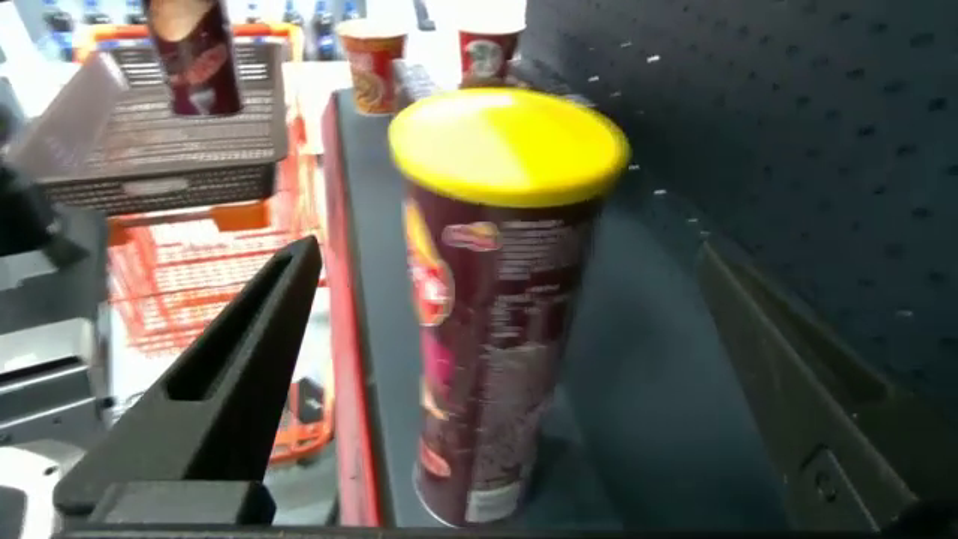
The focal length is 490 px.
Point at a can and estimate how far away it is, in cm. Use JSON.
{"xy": [190, 32], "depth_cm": 40.7}
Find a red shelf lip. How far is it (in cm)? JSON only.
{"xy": [354, 440], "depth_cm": 30.2}
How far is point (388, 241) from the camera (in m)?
0.44
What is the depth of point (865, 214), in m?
0.29
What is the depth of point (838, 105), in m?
0.30
